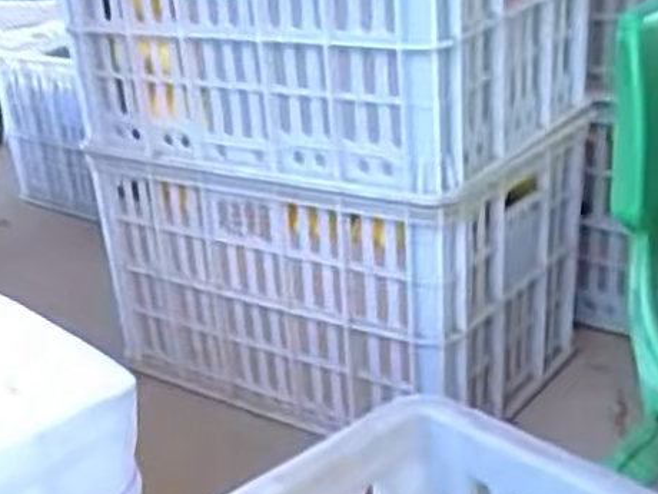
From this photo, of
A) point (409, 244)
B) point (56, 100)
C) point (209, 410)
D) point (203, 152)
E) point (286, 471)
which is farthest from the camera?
point (56, 100)

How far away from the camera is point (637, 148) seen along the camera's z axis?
0.662 metres

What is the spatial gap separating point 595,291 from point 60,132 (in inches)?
39.91

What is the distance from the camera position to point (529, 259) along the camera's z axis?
105.4 cm

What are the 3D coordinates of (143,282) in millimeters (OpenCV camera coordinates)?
(-224, 43, 1158)

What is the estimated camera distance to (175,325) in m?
1.156

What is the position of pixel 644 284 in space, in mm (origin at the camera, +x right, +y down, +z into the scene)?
(221, 27, 696)

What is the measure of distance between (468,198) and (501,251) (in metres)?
0.117

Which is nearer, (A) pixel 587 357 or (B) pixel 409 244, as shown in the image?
(B) pixel 409 244

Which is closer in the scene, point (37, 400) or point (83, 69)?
point (37, 400)

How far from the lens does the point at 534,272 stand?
1.066 m

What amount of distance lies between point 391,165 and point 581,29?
27.8 cm

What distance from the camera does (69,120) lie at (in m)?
1.739

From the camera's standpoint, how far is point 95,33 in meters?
1.057

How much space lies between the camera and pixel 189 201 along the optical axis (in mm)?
1071

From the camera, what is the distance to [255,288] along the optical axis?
1.048 metres

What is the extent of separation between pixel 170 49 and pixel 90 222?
82.4cm

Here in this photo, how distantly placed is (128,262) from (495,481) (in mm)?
758

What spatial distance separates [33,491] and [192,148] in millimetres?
569

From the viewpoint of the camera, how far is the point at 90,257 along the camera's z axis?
5.737 feet

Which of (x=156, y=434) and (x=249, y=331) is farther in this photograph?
(x=156, y=434)

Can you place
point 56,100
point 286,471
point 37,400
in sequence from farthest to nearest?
point 56,100 → point 37,400 → point 286,471

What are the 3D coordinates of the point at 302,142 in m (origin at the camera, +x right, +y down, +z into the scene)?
(-0.027, -0.100, 0.948)
